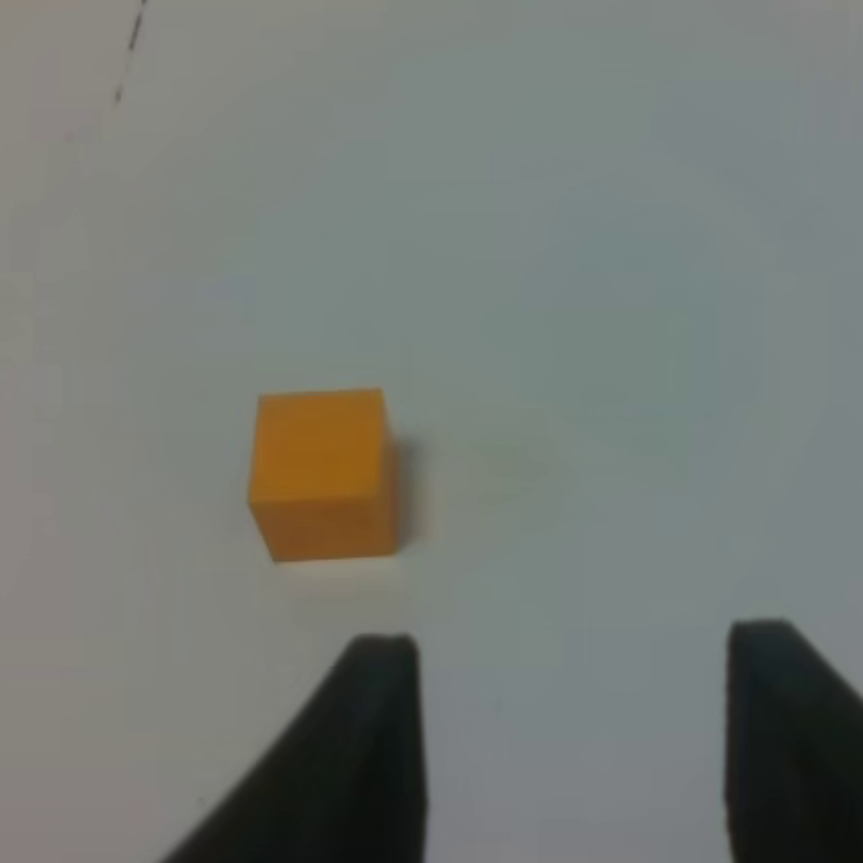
forward distance from the jaw tips along the gripper's axis to the orange block at pixel 326,472 (millimeters):
236
